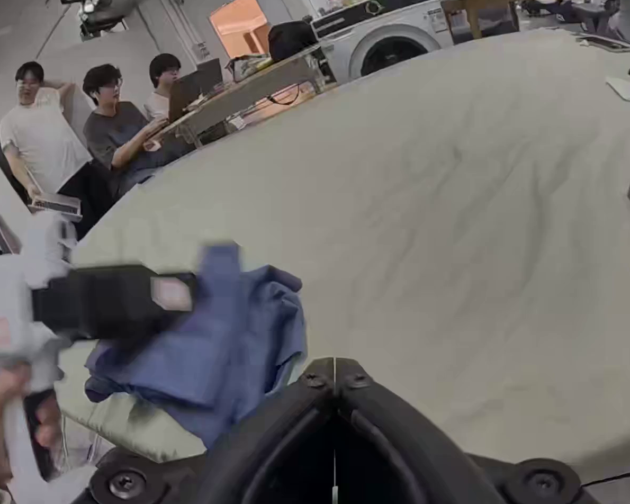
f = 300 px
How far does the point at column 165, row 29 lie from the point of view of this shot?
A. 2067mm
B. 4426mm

B.

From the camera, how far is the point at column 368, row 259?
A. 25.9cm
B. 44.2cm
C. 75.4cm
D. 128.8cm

A.

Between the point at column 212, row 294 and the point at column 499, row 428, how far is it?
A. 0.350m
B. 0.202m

B.

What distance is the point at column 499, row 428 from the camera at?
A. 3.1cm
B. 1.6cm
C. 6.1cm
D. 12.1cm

D.

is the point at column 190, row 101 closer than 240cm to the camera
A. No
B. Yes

B.

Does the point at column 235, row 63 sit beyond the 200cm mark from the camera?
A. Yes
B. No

B.

